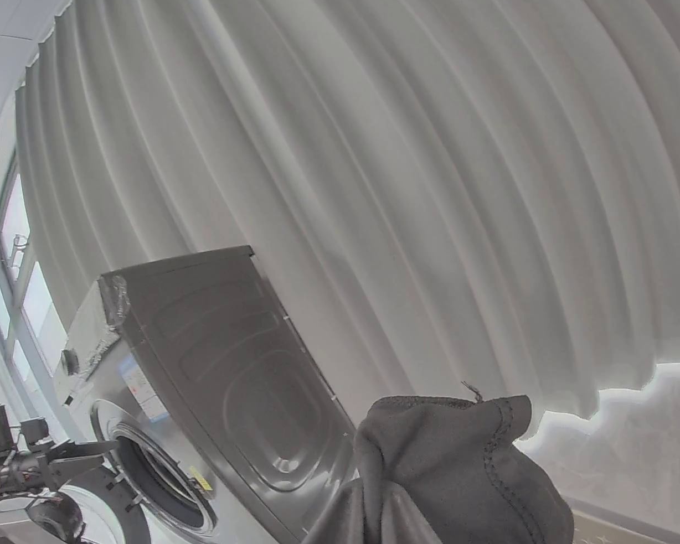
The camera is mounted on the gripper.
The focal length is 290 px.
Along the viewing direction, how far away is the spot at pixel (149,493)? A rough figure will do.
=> approximately 21 inches
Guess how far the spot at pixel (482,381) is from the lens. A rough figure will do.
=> approximately 27 inches
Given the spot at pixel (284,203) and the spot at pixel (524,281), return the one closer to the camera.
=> the spot at pixel (524,281)
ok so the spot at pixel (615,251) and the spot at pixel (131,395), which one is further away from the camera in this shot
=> the spot at pixel (615,251)
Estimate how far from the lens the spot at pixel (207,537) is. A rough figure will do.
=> approximately 19 inches
